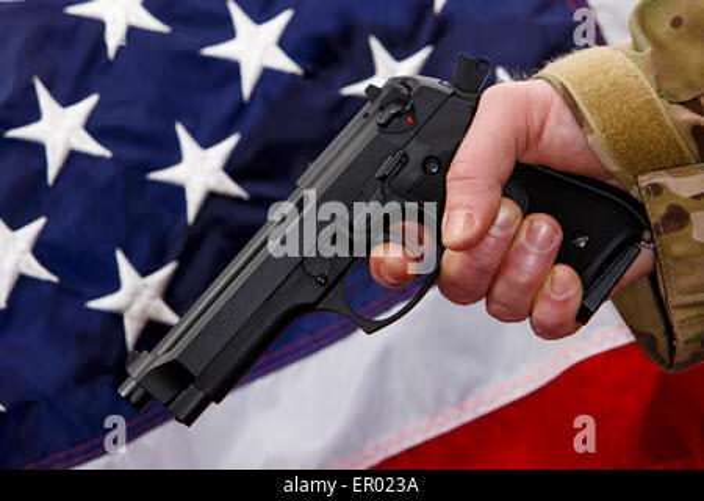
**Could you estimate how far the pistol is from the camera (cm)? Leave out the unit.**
35.1

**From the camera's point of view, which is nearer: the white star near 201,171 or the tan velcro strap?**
tan velcro strap

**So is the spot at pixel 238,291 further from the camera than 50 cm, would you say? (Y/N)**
N.

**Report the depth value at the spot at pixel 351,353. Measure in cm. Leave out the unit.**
43.8

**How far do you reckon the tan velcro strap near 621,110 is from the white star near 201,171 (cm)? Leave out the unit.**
21.2

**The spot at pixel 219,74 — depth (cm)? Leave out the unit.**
43.5

